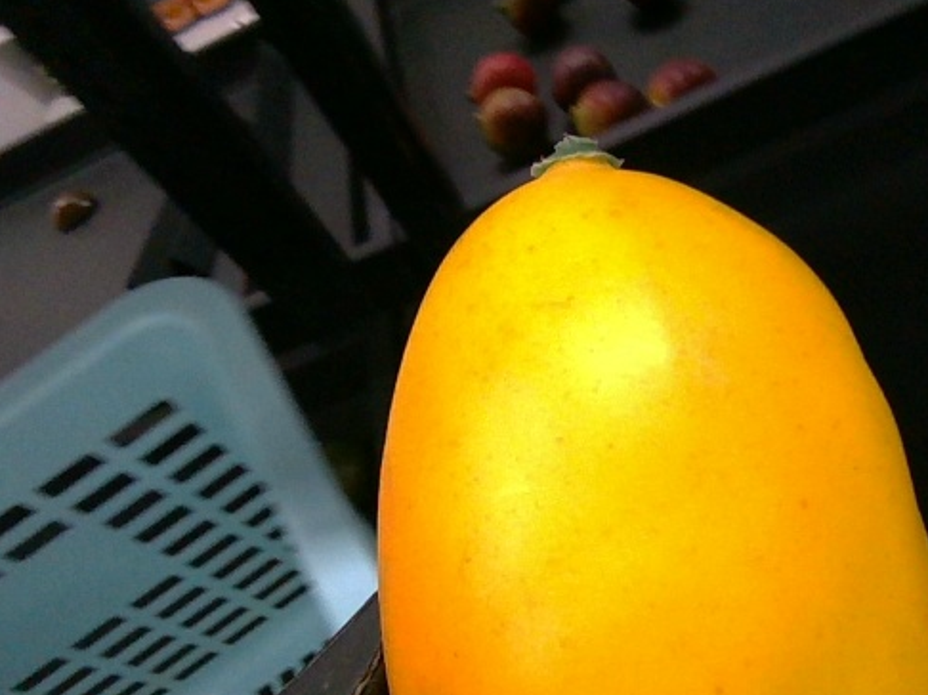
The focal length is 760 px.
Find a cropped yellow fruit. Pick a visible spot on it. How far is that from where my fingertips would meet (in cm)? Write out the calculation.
Where the fingertips would meet: at (639, 598), depth ≈ 10.0 cm
Cropped yellow fruit: at (665, 636), depth ≈ 5.9 cm
Forward = object depth - fingertip depth = 5.9 - 10.0 = -4.1 cm
Right of the fingertips ≈ -0.1 cm
Down from the fingertips ≈ -0.6 cm
Straight-line distance = √(forward² + right² + down²) = √((-4.1)² + (-0.1)² + (-0.6)²) = 4.1 cm
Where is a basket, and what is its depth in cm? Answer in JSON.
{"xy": [168, 550], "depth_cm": 31.8}
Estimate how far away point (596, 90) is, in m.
0.84
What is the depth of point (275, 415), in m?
0.22
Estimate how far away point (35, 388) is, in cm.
24.5
